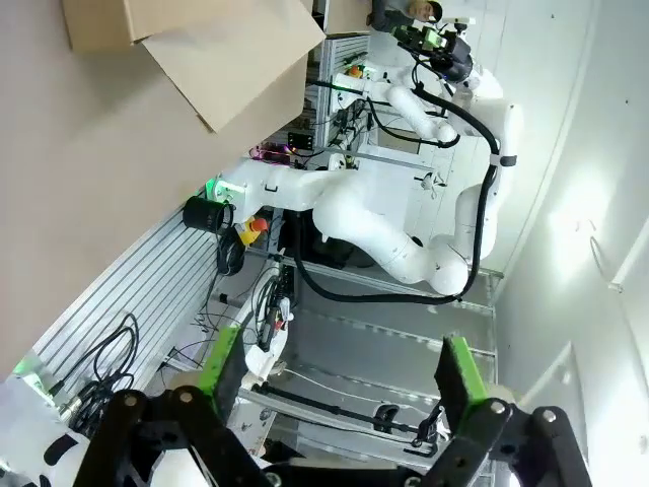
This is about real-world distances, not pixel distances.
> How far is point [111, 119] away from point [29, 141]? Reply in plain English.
The 3D distance between point [111, 119] and point [29, 141] comes to 5.2 inches.
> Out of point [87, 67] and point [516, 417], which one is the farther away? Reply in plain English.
Of point [87, 67] and point [516, 417], the one with the larger depth is point [87, 67].
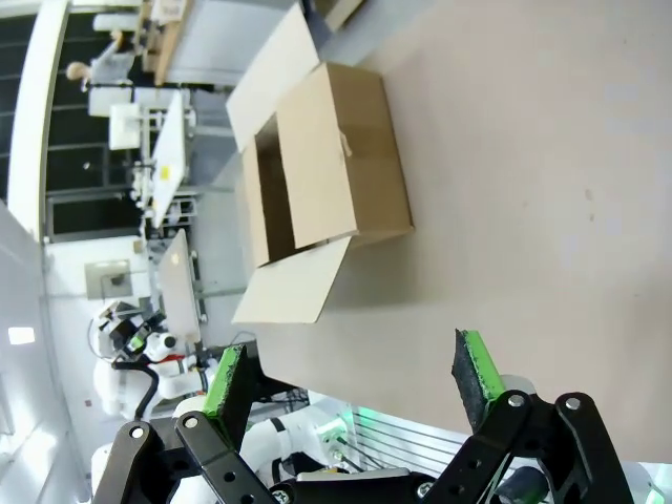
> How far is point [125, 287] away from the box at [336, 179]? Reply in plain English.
The 3D distance between point [125, 287] and the box at [336, 179] comes to 199.6 inches.
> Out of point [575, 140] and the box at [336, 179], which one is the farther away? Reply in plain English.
Of point [575, 140] and the box at [336, 179], the one with the larger depth is the box at [336, 179].
